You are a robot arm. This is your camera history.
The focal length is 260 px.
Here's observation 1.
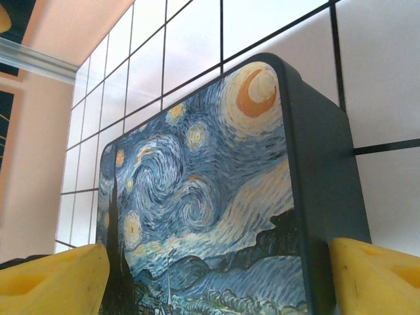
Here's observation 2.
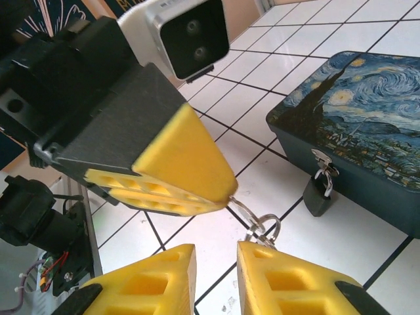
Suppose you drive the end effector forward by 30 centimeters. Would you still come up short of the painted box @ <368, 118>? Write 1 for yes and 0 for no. 0
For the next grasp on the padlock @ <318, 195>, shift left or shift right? Right
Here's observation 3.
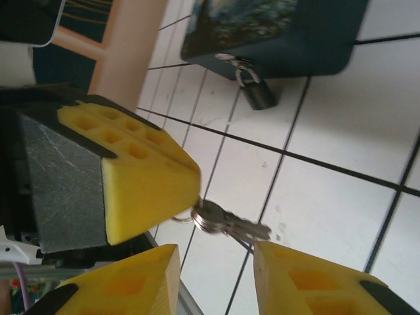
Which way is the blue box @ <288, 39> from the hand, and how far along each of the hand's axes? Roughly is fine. Right by 5 centimeters, up by 7 centimeters and forward by 12 centimeters
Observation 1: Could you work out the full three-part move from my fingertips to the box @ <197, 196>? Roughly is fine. Left by 1 centimeter, up by 0 centimeters and forward by 3 centimeters
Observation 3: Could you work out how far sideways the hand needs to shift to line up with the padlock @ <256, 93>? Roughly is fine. Right by 4 centimeters
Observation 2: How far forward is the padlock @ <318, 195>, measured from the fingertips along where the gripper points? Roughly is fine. 14 centimeters
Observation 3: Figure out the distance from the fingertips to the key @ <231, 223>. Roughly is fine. 2 centimeters
